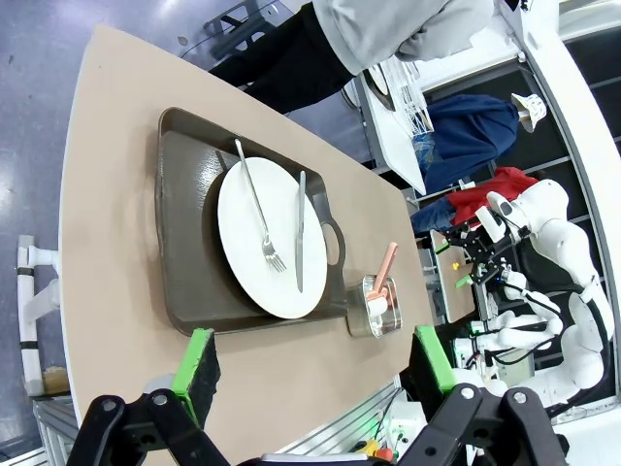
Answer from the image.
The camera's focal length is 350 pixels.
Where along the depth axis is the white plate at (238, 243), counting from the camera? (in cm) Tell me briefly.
From where the picture was taken, the white plate at (238, 243) is about 46.9 cm away.

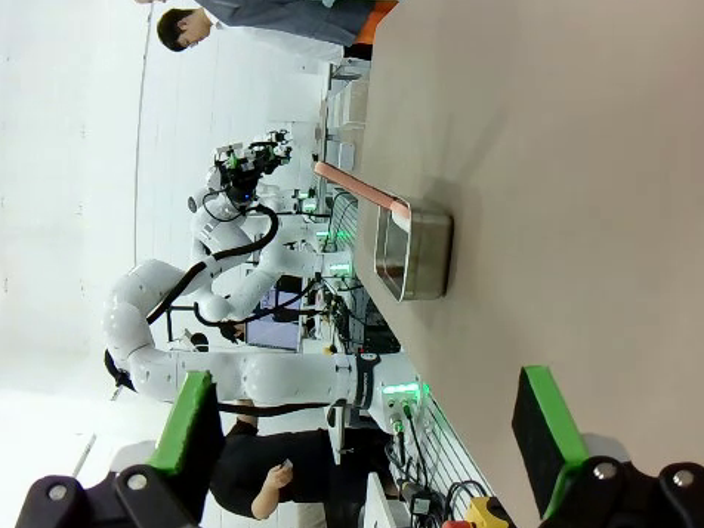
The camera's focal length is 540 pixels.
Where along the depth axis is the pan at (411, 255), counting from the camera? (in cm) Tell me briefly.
From where the picture was taken, the pan at (411, 255) is about 61.2 cm away.

